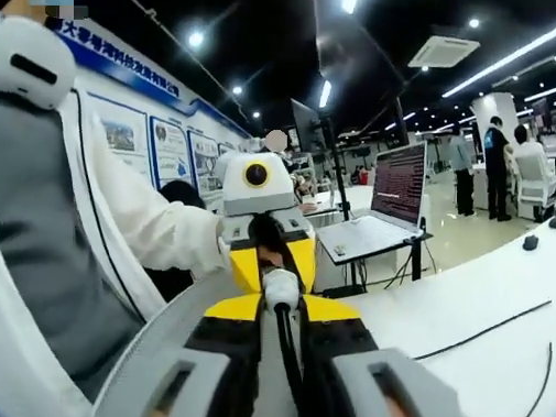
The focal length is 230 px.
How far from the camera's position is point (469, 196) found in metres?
2.950

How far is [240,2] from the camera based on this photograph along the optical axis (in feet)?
5.048

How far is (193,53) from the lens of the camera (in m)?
2.206

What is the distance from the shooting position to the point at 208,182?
9.036 feet

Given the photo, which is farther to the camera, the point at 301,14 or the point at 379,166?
the point at 301,14

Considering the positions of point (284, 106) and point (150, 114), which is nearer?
point (150, 114)

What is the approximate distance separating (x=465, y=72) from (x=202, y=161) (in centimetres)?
525.0

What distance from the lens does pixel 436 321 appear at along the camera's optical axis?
1.219 ft

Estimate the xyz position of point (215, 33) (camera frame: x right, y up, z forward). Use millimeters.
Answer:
(-714, 1901, 1950)

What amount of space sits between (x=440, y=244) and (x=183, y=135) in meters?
3.321

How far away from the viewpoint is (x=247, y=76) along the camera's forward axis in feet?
10.039

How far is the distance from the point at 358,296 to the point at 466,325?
0.315 m

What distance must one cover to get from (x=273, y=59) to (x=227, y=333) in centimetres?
338.4

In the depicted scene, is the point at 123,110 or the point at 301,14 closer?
the point at 123,110

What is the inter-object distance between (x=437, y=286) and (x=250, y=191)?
22.69 inches

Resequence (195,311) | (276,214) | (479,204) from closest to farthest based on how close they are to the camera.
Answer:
1. (276,214)
2. (195,311)
3. (479,204)

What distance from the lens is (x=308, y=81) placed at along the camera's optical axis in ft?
11.570

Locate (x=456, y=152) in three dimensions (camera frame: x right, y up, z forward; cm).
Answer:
(292.3, 87.9, 290.7)

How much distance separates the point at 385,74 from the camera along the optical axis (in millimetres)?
419

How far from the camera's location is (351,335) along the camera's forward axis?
0.075m

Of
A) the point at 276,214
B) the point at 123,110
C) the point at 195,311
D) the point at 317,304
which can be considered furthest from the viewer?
the point at 123,110

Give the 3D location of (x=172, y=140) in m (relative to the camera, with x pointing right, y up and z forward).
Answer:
(-1.086, 0.682, 2.128)

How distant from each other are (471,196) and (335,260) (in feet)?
12.989
